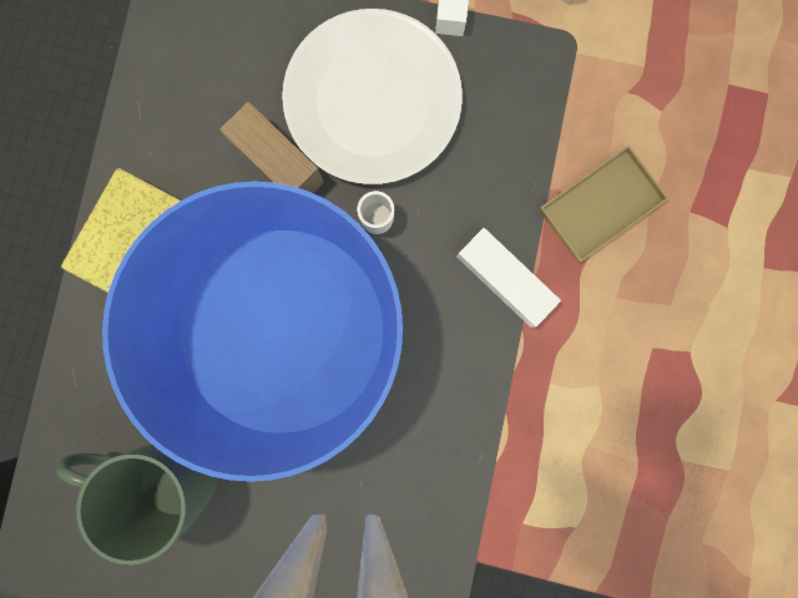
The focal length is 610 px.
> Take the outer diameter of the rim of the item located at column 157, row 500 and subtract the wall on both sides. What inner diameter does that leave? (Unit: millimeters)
76
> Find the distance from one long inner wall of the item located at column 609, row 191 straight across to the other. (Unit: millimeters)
60
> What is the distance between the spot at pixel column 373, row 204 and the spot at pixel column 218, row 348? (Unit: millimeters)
197
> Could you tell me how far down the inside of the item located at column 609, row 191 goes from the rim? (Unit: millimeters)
8
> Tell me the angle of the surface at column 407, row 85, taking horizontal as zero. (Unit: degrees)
0
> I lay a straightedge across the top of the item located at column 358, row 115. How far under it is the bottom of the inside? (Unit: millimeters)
13
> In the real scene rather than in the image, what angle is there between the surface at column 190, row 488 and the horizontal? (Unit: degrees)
89
